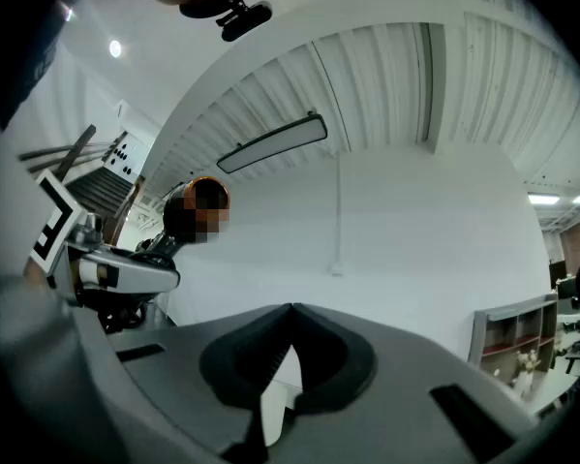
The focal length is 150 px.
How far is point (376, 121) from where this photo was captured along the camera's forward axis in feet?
3.470

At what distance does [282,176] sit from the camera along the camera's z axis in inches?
68.90

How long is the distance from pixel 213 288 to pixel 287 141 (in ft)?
5.757

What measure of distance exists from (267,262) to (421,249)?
1.264m

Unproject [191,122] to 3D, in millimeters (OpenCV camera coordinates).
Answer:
(-1133, -1237, 1246)

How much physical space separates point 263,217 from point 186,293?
1.692 meters

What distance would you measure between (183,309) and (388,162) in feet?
10.457

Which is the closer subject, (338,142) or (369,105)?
(369,105)

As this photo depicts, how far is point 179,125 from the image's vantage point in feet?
4.155

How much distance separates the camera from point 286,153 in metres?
1.600

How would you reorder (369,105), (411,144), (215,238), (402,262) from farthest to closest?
(215,238)
(411,144)
(369,105)
(402,262)

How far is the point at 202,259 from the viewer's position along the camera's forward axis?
1.932 meters

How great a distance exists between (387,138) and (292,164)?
112.7 cm

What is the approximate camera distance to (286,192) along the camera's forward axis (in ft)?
5.276

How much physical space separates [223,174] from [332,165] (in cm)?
161.3

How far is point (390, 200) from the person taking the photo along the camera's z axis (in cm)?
101.8

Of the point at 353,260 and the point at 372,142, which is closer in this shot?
the point at 353,260

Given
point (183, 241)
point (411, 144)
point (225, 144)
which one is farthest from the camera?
point (225, 144)

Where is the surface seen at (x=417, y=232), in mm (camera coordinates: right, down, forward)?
(911, 2, 837)

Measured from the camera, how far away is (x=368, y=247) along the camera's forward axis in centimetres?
98.4

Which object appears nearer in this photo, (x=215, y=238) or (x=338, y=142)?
(x=338, y=142)

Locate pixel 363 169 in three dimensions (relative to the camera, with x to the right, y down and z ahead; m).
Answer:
(0.705, -0.606, 1.243)

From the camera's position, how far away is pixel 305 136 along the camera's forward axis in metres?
0.985
